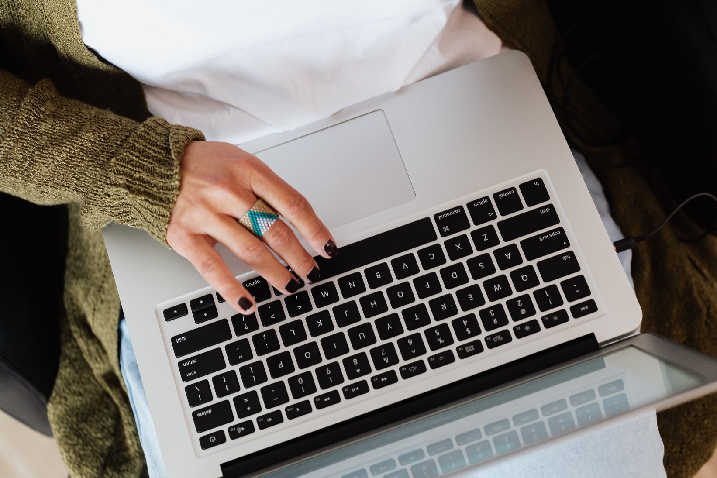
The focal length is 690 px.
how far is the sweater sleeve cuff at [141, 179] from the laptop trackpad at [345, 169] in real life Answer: Somewhere around 13.4 cm.
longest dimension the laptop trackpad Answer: Roughly 10.6 cm at its longest.
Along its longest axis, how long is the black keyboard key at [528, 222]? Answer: I'd guess 3.9 cm.
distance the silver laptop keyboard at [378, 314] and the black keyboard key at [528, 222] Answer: I get 11.6 cm.
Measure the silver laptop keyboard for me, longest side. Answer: Around 27.3 cm long.
